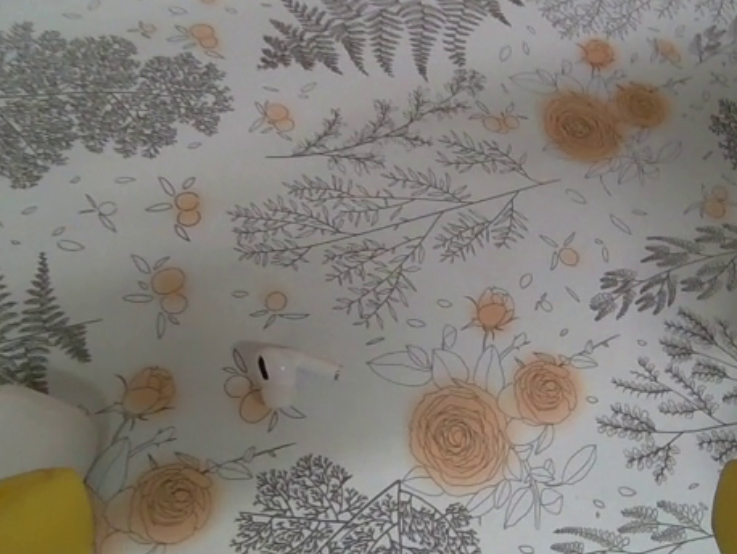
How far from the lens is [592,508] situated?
0.777ft

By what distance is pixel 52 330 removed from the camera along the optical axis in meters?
0.236

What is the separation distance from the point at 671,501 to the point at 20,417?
0.779 ft

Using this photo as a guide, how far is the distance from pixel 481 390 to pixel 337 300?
0.069 metres

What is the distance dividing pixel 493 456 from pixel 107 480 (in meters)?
0.139

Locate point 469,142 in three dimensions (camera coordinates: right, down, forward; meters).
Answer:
(0.049, -0.065, 0.302)

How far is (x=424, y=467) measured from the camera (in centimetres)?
23.5

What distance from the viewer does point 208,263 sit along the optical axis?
25.7 centimetres

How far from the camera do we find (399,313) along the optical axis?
25.9cm

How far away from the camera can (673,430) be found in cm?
25.4

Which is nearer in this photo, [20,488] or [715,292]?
[20,488]

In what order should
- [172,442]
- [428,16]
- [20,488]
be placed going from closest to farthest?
[20,488]
[172,442]
[428,16]

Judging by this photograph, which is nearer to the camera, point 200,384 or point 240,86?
point 200,384

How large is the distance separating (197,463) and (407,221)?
131mm

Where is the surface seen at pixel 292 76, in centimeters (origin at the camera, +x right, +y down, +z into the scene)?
(-3.7, -9.7, 30.3)

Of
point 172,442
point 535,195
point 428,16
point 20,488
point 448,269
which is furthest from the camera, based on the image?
point 428,16

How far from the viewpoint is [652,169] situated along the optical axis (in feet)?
1.023

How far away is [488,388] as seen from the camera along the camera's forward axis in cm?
25.1

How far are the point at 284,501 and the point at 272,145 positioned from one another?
152 mm

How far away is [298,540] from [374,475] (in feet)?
0.112

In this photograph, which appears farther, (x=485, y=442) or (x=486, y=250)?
(x=486, y=250)

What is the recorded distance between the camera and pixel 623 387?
0.259m

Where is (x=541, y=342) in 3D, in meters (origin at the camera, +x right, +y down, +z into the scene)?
(0.073, 0.027, 0.263)
